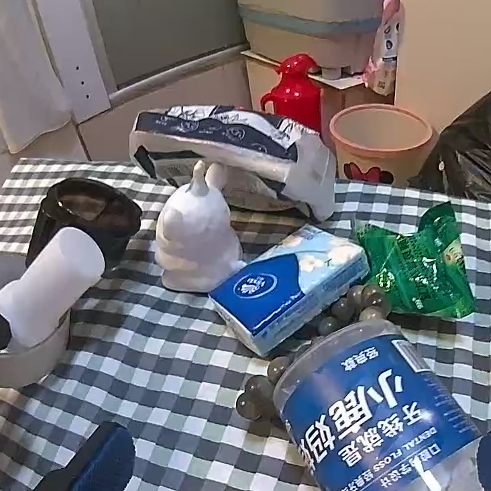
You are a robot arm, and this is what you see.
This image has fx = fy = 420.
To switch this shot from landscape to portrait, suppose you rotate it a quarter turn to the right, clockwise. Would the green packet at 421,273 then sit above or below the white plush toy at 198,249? below
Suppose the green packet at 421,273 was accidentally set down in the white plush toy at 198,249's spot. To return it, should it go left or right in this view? right
